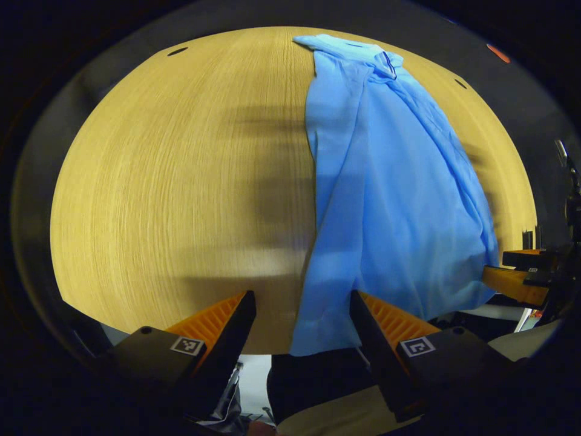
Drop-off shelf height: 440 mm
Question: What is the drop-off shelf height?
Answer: 440 mm

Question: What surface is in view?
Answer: It is a light wood-grain tabletop.

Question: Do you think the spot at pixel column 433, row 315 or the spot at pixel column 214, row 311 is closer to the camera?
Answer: spot at pixel column 214, row 311

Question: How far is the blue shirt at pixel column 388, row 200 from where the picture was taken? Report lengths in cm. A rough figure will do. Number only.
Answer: 16

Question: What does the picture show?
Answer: A wide-angle view shows a light-blue garment spread on a wooden table, with black and orange gripper fingers at the bottom edge.

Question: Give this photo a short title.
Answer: Blue garment on a table

